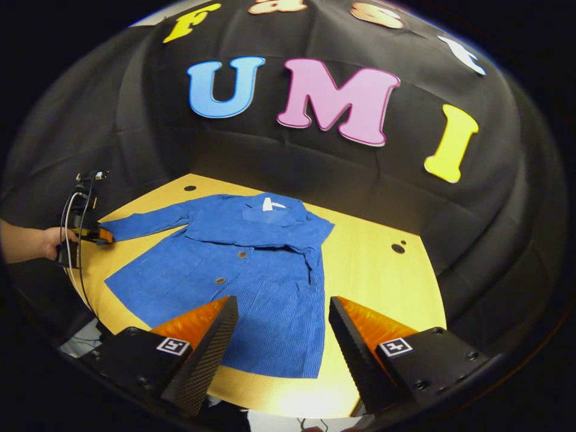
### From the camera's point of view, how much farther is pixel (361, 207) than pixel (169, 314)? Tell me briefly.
Around 452 mm deeper.

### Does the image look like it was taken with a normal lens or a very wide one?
It looks like a very wide fisheye lens, with a curved view and dark corners.

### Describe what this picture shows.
A blue garment with one sleeve stretched out lies on a table in front of a black backdrop with colourful letters, while a hand at the left holds a device near the sleeve and two gripper fingers show at the bottom.

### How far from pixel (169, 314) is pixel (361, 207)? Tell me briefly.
Somewhere around 716 mm.

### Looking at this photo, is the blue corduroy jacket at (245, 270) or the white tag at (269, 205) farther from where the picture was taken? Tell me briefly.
It's the white tag.

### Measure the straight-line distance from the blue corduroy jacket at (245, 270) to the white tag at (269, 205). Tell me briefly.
Just about 349 mm.

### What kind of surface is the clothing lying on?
It is lying on a light, yellowish wood-look tabletop.

